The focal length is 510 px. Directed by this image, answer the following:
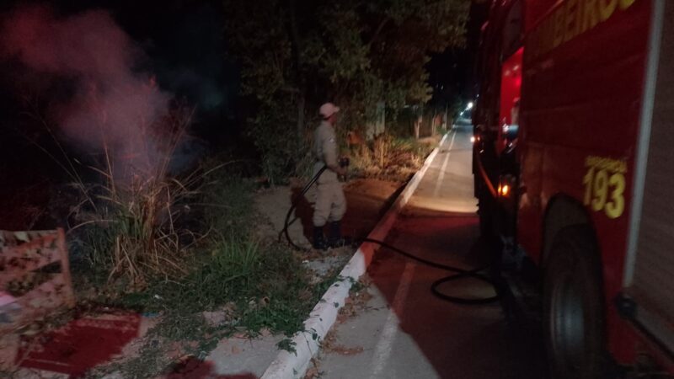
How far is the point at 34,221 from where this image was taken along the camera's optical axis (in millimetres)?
6637

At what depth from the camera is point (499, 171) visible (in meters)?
5.84

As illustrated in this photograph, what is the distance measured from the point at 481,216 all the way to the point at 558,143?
4080 mm

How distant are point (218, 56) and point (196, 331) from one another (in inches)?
388

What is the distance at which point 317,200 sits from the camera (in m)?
6.66

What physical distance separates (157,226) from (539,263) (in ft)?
12.8

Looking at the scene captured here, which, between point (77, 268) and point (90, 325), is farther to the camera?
point (77, 268)

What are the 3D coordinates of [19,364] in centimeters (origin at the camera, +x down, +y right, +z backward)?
(130, -236, -382)

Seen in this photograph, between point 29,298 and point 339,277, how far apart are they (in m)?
2.79

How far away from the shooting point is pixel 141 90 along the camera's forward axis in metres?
8.02

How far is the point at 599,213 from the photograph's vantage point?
107 inches

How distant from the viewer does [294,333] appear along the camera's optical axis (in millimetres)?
4113

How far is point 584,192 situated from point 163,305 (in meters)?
3.61

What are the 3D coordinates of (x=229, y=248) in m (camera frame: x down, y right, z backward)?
(0.60, -1.10, -5.26)

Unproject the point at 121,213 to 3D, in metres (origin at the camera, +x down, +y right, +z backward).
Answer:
(0.25, -2.24, -5.36)

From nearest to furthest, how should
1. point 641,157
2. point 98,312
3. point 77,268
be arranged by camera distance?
point 641,157 → point 98,312 → point 77,268

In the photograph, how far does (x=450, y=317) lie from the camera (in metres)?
4.91

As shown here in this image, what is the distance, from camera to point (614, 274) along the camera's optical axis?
2562 mm

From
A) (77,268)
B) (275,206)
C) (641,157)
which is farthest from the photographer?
(275,206)

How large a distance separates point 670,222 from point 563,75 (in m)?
1.69

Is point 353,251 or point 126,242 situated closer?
point 126,242

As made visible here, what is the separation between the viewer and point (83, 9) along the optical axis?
10.4m

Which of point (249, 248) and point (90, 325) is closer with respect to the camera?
point (90, 325)
